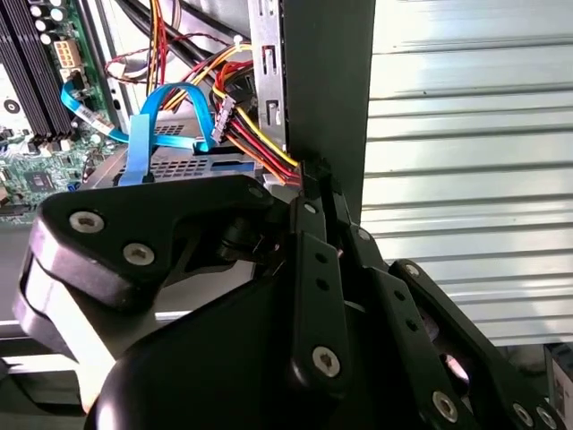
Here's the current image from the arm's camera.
real distance the spot at (x=438, y=331) to the small black plug at (x=310, y=168) (inches) ... 3.2
farther of the spot at (x=243, y=358) and the small black plug at (x=310, y=168) ... small black plug at (x=310, y=168)
the spot at (x=438, y=331) farther than the spot at (x=424, y=348) by (inches) ... 1.0
camera depth of the spot at (x=68, y=76) (inches) ... 10.8
camera distance the spot at (x=556, y=200) minus the spot at (x=261, y=48) (inches) ... 9.6
Distance (the spot at (x=424, y=348), the spot at (x=243, y=358)) (inches) ... 1.7
3D distance between the spot at (x=556, y=200) and the spot at (x=261, y=48) (inches) ... 15.7
the spot at (x=247, y=134) depth estimate (inches) ... 6.2
